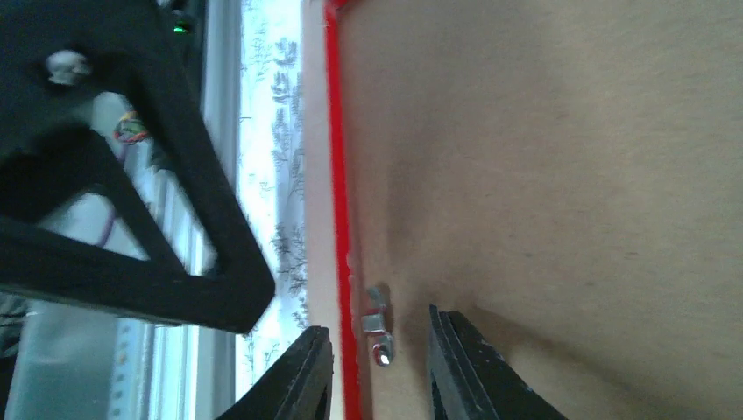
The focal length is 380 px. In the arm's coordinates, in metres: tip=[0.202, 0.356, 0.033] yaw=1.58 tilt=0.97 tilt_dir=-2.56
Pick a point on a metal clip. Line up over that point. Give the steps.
Metal clip: at (375, 318)
Where the gripper would land: (422, 345)
Gap right in the picture ≈ -0.016 m
Gap up in the picture ≈ 0.008 m
Picture right, in the arm's axes = (cos(yaw), sin(yaw)) = (cos(1.58), sin(1.58)) = (-0.009, 1.000)
Picture up, in the arm's axes = (-sin(yaw), cos(yaw)) = (-1.000, -0.009)
Move = gap right × picture right + gap up × picture up = -0.016 × (-0.009, 1.000) + 0.008 × (-1.000, -0.009) = (-0.008, -0.016) m
New position = tip + move = (0.202, 0.356) + (-0.008, -0.016) = (0.194, 0.340) m
Distance to move = √((-0.008)² + (-0.016)²) = 0.018 m
Lined up already (within 0.02 m)? 0.018 < 0.02, so yes
